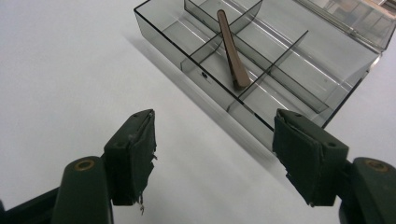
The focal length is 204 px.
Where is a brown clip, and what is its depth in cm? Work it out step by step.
Location: (231, 51)
Opposite edges: (217, 19), (244, 89)
Size in the image = √((244 − 217)² + (89 − 19)²) = 75 px
True size ≈ 7.6 cm
Distance = focal length × true size / size in the image = 204 × 7.6 / 75 = 20.7 cm
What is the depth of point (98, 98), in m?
0.195
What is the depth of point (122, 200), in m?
0.072
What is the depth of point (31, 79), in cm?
20.0
